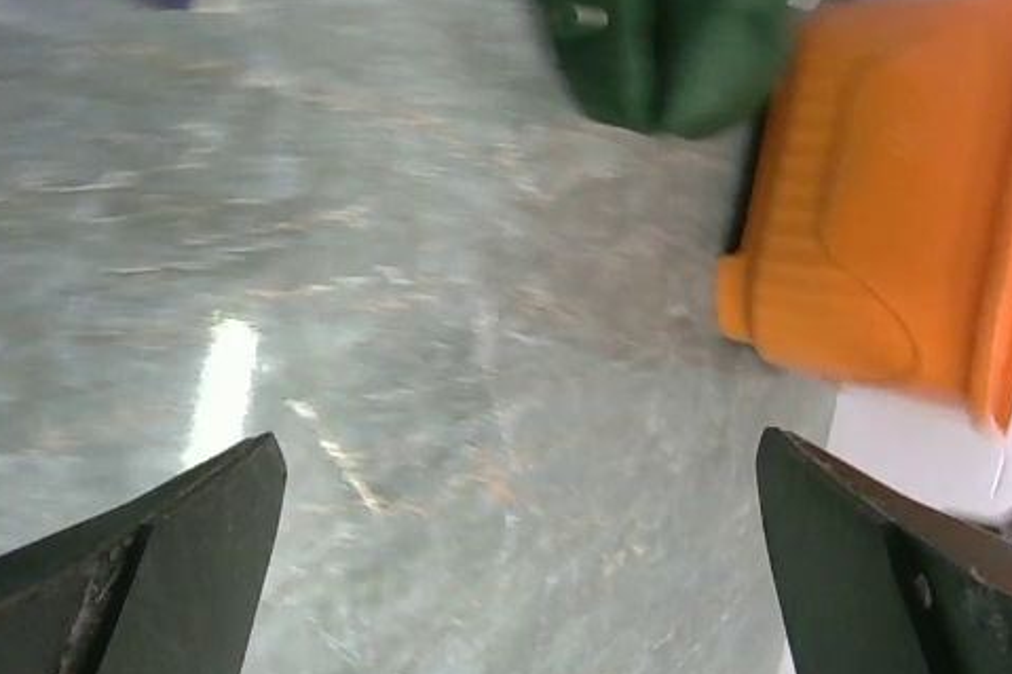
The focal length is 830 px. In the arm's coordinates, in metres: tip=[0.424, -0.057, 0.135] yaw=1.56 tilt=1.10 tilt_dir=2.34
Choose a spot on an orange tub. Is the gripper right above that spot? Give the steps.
Orange tub: pixel (888, 267)
Going straight down, the gripper lands at: (147, 367)
Offset right in the image ≈ 0.384 m
Offset up in the image ≈ -0.002 m
Image right, in the arm's axes = (cos(yaw), sin(yaw)) = (cos(1.56), sin(1.56)) = (0.011, 1.000)
Image up, in the arm's axes = (-sin(yaw), cos(yaw)) = (-1.000, 0.011)
Move = offset right × image right + offset up × image up = 0.384 × (0.011, 1.000) + (-0.002) × (-1.000, 0.011) = (0.006, 0.384) m
Target = tip + move = (0.424, -0.057) + (0.006, 0.384) = (0.430, 0.327) m
Length of the move = √(0.006² + 0.384²) = 0.384 m
Lined up (within 0.02 m)? 0.384 ≥ 0.02, so no
